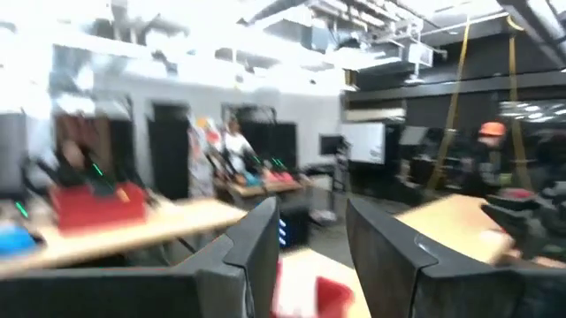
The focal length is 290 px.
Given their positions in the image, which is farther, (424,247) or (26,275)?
(424,247)

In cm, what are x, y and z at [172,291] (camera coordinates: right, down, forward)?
(-1.4, 1.6, 3.5)

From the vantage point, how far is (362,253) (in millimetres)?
87

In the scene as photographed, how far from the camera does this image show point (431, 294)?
53mm

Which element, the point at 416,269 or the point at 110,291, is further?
the point at 416,269

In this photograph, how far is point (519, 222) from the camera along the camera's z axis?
480 millimetres

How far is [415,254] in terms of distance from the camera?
6.3 centimetres

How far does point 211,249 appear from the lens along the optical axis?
0.067 m

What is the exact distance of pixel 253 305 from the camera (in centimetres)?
6.3

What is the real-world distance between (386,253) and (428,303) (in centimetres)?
1.7

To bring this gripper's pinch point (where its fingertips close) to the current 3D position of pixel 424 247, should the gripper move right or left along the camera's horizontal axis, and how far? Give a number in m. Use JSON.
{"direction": "right", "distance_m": 0.022}

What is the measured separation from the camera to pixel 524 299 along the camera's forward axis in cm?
3.5

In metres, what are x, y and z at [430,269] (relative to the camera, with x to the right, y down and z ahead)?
(0.029, 0.022, 0.057)

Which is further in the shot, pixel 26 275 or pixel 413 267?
pixel 413 267

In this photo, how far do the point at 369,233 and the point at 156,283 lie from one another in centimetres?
6.1

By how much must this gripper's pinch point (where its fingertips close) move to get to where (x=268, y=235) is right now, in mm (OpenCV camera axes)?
(-15, 1, -32)

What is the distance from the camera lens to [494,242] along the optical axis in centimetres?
190.3

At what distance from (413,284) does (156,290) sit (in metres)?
0.049

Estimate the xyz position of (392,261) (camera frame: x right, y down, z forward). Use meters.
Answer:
(0.025, 0.024, 0.068)

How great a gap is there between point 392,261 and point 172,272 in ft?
0.170

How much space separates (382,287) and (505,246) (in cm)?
231.0

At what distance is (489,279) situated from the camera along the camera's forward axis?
1.56 inches

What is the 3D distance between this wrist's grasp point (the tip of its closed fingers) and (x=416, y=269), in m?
0.054

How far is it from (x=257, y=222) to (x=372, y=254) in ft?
0.110
